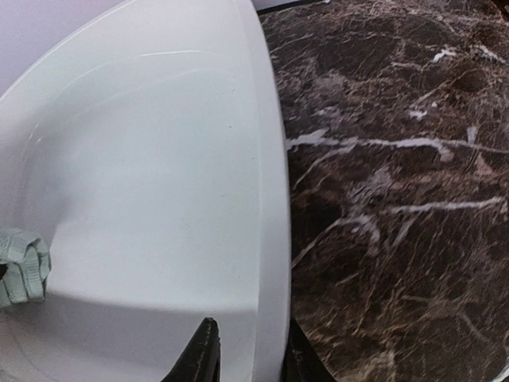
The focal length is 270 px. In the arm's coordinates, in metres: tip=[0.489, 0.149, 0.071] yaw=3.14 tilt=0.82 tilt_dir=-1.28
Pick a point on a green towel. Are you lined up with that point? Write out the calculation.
Green towel: at (24, 251)
Spot straight below the gripper: (278, 313)
Error right in the picture ≈ -0.197 m
Error up in the picture ≈ 0.029 m
Picture right, in the arm's axes = (cos(yaw), sin(yaw)) = (cos(3.14), sin(3.14)) = (-1.000, 0.002)
Picture up, in the arm's axes = (-sin(yaw), cos(yaw)) = (-0.002, -1.000)
Move = error right × picture right + error up × picture up = -0.197 × (-1.000, 0.002) + 0.029 × (-0.002, -1.000) = (0.197, -0.029) m
Goal = tip + move = (0.489, 0.149) + (0.197, -0.029) = (0.686, 0.120) m
Distance to move = √(0.197² + (-0.029)²) = 0.199 m
Lined up (within 0.02 m)? 0.199 ≥ 0.02, so no
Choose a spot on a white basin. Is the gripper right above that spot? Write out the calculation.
White basin: at (144, 155)
Spot straight below the gripper: (278, 313)
Error right in the picture ≈ -0.101 m
Error up in the picture ≈ 0.113 m
Picture right, in the arm's axes = (cos(yaw), sin(yaw)) = (cos(3.14), sin(3.14)) = (-1.000, 0.002)
Picture up, in the arm's axes = (-sin(yaw), cos(yaw)) = (-0.002, -1.000)
Move = error right × picture right + error up × picture up = -0.101 × (-1.000, 0.002) + 0.113 × (-0.002, -1.000) = (0.101, -0.113) m
Goal = tip + move = (0.489, 0.149) + (0.101, -0.113) = (0.590, 0.036) m
Distance to move = √(0.101² + (-0.113)²) = 0.152 m
Lined up (within 0.02 m)? 0.152 ≥ 0.02, so no
